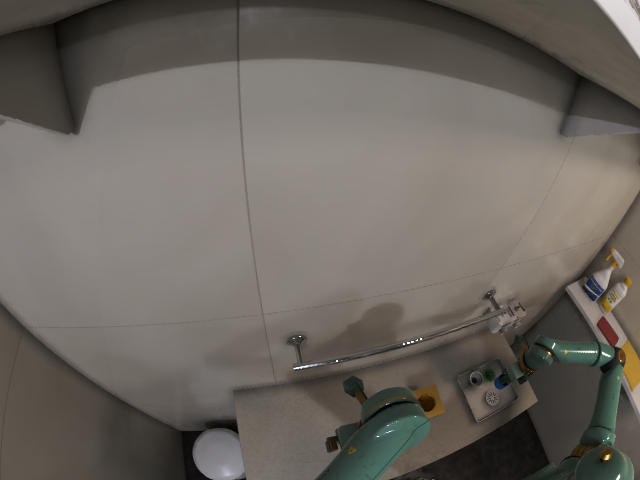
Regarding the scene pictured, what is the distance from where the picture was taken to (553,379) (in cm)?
116.4

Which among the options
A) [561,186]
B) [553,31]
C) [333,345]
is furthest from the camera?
[333,345]

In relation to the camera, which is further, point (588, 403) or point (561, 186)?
point (588, 403)

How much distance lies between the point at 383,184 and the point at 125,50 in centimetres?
33.7

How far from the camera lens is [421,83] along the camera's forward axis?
0.271 meters

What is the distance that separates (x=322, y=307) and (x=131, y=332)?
39.6 cm

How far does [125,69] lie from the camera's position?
0.188 meters

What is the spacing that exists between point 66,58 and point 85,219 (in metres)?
0.204

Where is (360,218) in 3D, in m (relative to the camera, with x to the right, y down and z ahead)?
(0.057, -0.030, 0.396)

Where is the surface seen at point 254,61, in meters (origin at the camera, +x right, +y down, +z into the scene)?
(-0.061, -0.166, 0.223)

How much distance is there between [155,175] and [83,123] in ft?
0.348

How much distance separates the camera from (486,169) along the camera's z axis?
384 millimetres

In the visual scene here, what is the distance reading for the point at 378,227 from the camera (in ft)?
1.368

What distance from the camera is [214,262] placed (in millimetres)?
388

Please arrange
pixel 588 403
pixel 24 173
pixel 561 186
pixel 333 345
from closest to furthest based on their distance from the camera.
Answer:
pixel 24 173 < pixel 561 186 < pixel 333 345 < pixel 588 403

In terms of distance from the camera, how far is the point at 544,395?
1209 mm

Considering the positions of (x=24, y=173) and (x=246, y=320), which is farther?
(x=246, y=320)

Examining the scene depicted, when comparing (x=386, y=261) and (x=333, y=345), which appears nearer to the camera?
(x=386, y=261)

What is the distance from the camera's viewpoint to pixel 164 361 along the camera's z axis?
57.1cm

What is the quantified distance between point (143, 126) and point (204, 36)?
10.9 centimetres

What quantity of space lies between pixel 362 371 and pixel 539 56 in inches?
36.92

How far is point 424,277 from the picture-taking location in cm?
55.4

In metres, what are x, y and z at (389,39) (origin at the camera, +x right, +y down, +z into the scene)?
(0.070, -0.202, 0.231)
